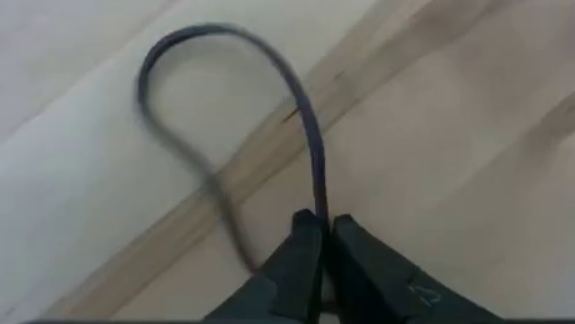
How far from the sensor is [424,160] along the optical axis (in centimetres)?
9.3

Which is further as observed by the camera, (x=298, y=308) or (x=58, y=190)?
(x=58, y=190)

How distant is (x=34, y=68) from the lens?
0.317 ft

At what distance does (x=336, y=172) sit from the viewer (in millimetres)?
94

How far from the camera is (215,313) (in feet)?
0.198

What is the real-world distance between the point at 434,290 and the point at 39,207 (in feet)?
0.294

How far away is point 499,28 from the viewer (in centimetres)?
9.2

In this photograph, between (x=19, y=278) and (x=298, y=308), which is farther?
(x=19, y=278)

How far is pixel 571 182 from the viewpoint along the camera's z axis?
92 millimetres

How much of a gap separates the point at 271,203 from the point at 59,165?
52mm

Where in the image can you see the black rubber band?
(241, 111)

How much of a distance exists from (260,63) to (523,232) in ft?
0.237

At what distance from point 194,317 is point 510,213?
0.077m

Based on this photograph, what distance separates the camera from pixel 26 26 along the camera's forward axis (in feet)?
0.317

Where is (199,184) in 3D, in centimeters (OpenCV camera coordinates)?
(-2.1, 0.5, 9.6)

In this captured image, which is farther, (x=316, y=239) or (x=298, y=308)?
(x=316, y=239)

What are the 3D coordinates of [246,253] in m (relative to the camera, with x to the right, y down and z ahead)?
(-0.010, 0.022, 0.096)

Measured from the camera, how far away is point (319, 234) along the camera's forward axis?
0.093 metres
